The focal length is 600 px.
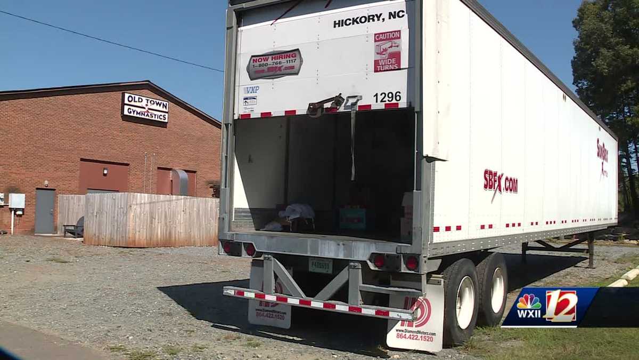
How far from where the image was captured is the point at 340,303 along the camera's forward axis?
6465 millimetres

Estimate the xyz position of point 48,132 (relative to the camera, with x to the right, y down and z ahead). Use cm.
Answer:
(-1252, -219, 2772)

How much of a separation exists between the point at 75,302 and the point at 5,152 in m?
19.7

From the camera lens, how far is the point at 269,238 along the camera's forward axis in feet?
23.4

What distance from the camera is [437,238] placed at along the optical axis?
21.0 feet

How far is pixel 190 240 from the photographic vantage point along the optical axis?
2339 cm

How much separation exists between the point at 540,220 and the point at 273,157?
470 centimetres

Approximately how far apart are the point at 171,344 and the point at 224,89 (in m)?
3.16

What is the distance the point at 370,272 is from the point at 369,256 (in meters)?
0.30

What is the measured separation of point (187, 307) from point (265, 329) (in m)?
1.96

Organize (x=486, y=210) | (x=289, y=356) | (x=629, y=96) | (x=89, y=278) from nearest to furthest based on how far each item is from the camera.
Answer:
(x=289, y=356) < (x=486, y=210) < (x=89, y=278) < (x=629, y=96)

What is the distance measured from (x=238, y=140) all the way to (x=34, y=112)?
22871mm

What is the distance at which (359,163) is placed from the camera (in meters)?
9.74

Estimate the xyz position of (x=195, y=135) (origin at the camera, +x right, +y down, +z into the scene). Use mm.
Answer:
(-7118, -2541, 34469)

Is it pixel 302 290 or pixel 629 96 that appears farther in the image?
pixel 629 96

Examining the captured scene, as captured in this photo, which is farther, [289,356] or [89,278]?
[89,278]

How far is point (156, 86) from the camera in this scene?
3197 cm

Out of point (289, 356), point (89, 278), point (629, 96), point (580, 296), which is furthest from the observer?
point (629, 96)

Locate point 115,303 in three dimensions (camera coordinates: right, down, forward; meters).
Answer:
(-3.17, 1.92, 9.32)

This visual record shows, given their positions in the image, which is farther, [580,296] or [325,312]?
[325,312]

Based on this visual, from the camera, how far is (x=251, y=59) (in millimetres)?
7551

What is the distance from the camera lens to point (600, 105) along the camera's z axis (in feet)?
114

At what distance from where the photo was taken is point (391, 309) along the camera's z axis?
20.3 ft
